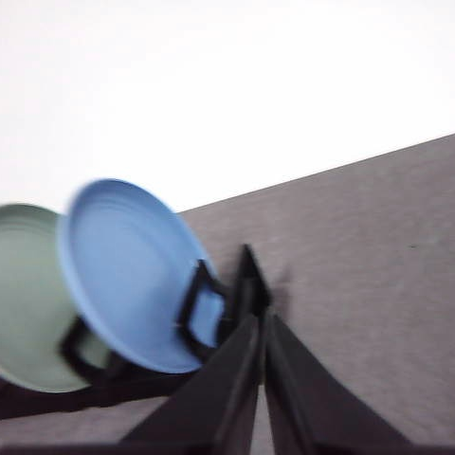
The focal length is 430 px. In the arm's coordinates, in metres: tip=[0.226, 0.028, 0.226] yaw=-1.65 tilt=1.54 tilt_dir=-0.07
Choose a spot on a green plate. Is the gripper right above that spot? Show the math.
Green plate: at (10, 295)
Going straight down, the gripper lands: below the image
Offset right in the image ≈ -0.274 m
Offset up in the image ≈ 0.249 m
Image right, in the arm's axes = (cos(yaw), sin(yaw)) = (cos(-1.65), sin(-1.65)) = (-0.079, -0.997)
Image up, in the arm's axes = (-sin(yaw), cos(yaw)) = (0.997, -0.079)
Move = offset right × image right + offset up × image up = -0.274 × (-0.079, -0.997) + 0.249 × (0.997, -0.079) = (0.270, 0.254) m
New position = tip + move = (0.226, 0.028) + (0.270, 0.254) = (0.496, 0.282) m
Length of the move = √(0.270² + 0.254²) = 0.371 m
Lined up (within 0.02 m)? 0.371 ≥ 0.02, so no
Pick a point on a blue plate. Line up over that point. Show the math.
Blue plate: at (134, 270)
Going straight down, the gripper lands: below the image
Offset right in the image ≈ -0.159 m
Offset up in the image ≈ 0.261 m
Image right, in the arm's axes = (cos(yaw), sin(yaw)) = (cos(-1.65), sin(-1.65)) = (-0.079, -0.997)
Image up, in the arm's axes = (-sin(yaw), cos(yaw)) = (0.997, -0.079)
Move = offset right × image right + offset up × image up = -0.159 × (-0.079, -0.997) + 0.261 × (0.997, -0.079) = (0.273, 0.138) m
New position = tip + move = (0.226, 0.028) + (0.273, 0.138) = (0.499, 0.166) m
Length of the move = √(0.273² + 0.138²) = 0.306 m
Lined up to begin with (within 0.02 m)? 0.306 ≥ 0.02, so no
